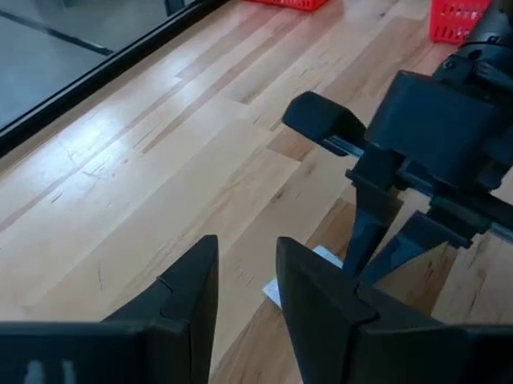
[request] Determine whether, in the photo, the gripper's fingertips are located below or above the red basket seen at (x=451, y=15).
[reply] below
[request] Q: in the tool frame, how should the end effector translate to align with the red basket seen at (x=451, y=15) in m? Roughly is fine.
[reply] right 0.24 m, up 0.11 m
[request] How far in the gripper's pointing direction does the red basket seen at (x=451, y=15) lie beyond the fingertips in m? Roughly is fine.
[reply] 0.32 m
